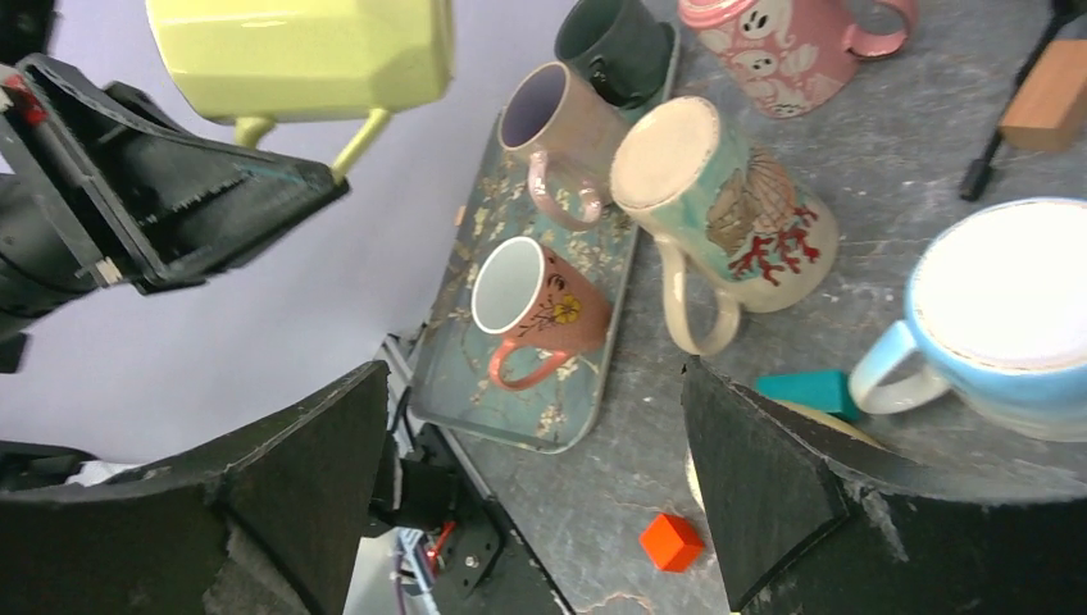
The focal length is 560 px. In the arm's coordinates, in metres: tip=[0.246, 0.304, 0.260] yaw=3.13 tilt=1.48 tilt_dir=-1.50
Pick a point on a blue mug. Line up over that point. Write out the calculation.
Blue mug: at (994, 323)
Spot straight below the gripper: (861, 513)
Error right in the picture ≈ 0.093 m
Error up in the picture ≈ 0.043 m
Picture right, in the arm's axes = (cos(yaw), sin(yaw)) = (cos(3.13), sin(3.13)) = (-1.000, 0.012)
Picture up, in the arm's axes = (-sin(yaw), cos(yaw)) = (-0.012, -1.000)
Move = error right * picture right + error up * picture up = 0.093 * (-1.000, 0.012) + 0.043 * (-0.012, -1.000) = (-0.094, -0.042) m
New position = tip + move = (0.246, 0.304) + (-0.094, -0.042) = (0.152, 0.262) m
Distance to move = sqrt((-0.094)^2 + (-0.042)^2) = 0.103 m
Lined up already (within 0.02 m)? 0.103 >= 0.02, so no
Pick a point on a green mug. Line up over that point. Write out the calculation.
Green mug: at (613, 44)
Spot straight below the gripper: (861, 513)
Error right in the picture ≈ -0.064 m
Error up in the picture ≈ 0.401 m
Picture right, in the arm's axes = (cos(yaw), sin(yaw)) = (cos(3.13), sin(3.13)) = (-1.000, 0.012)
Picture up, in the arm's axes = (-sin(yaw), cos(yaw)) = (-0.012, -1.000)
Move = error right * picture right + error up * picture up = -0.064 * (-1.000, 0.012) + 0.401 * (-0.012, -1.000) = (0.059, -0.402) m
New position = tip + move = (0.246, 0.304) + (0.059, -0.402) = (0.305, -0.098) m
Distance to move = sqrt(0.059^2 + (-0.402)^2) = 0.406 m
Lined up already (within 0.02 m)? 0.406 >= 0.02, so no
